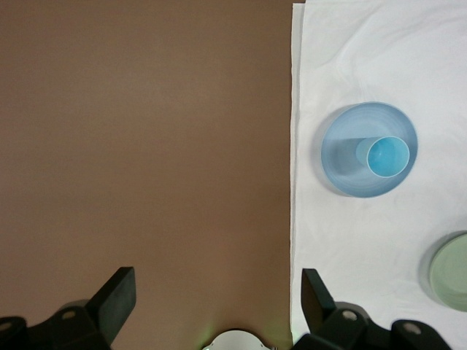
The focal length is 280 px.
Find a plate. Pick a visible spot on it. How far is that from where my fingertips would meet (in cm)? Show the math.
Where the fingertips would meet: pixel (218, 285), depth: about 16.4 cm
Plate: pixel (341, 157), depth: about 59.7 cm
Ahead = object depth - fingertip depth = 59.7 - 16.4 = 43.3 cm
Right of the fingertips: about 23.5 cm
Down from the fingertips: about -10.7 cm
Distance = sqrt(ahead^2 + right^2 + down^2) = sqrt(43.3^2 + 23.5^2 + (-10.7)^2) = 50.4 cm
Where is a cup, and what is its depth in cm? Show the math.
Position in the image: (387, 155)
Edge pixels: (382, 137), (382, 176)
Apparent span = 176 - 137 = 39 px
Real span: about 7.7 cm
Depth = focal length * real span / apparent span = 280 * 7.7 / 39 = 55.3 cm
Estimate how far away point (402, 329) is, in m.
0.095
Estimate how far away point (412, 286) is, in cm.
65.6
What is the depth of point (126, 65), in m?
0.583
